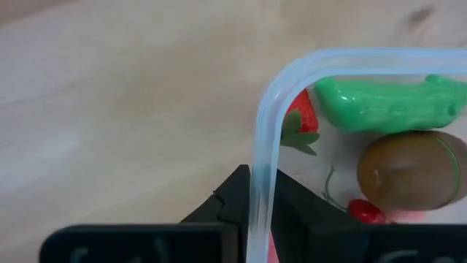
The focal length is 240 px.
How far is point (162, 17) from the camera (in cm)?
12.0
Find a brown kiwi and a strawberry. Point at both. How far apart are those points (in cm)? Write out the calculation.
Brown kiwi: at (408, 169), depth ≈ 13.0 cm
Strawberry: at (300, 120), depth ≈ 12.3 cm
Gap across the image ≈ 6.8 cm
Depth gap = 13.0 - 12.3 = 0.7 cm
Total distance = √(gap across the image² + depth gap²) = √(6.8² + 0.7²) = 6.8 cm
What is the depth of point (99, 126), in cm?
13.4
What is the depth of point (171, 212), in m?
0.164
